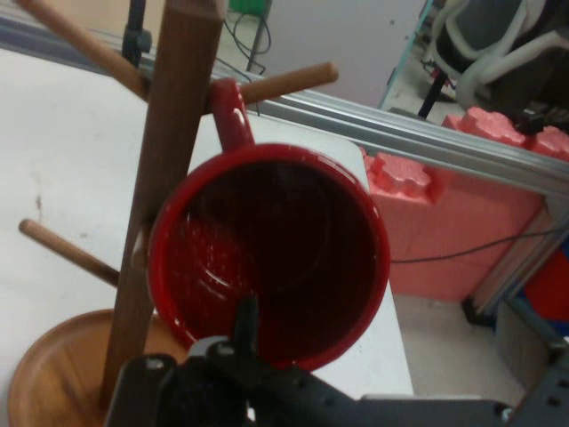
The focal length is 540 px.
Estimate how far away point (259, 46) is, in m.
1.207
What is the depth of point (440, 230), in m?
1.282
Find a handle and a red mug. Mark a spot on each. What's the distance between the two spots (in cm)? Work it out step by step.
Handle: pixel (226, 100), depth ≈ 23.5 cm
Red mug: pixel (271, 221), depth ≈ 29.4 cm
Difference in the image plane ≈ 5.7 cm
Depth difference = 29.4 − 23.5 = 5.9 cm
Straight-line distance = √(difference in the image plane² + depth difference²) = √(5.7² + 5.9²) = 8.2 cm
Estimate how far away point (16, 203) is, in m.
0.534
